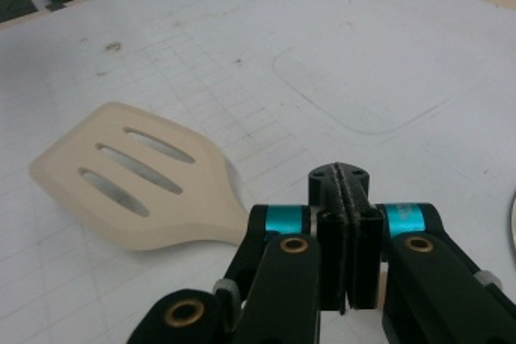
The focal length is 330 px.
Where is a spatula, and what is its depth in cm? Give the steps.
Location: (144, 184)
Edge pixels: (118, 243), (172, 122)
Size in pixels = sqrt((172 - 118)^2 + (243 - 122)^2) = 133 px
Physical size ≈ 7.8 cm
Depth = focal length * physical size / size in pixels = 330 * 7.8 / 133 = 19.4 cm
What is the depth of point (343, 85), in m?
0.263
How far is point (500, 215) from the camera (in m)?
0.173
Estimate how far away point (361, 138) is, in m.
0.221
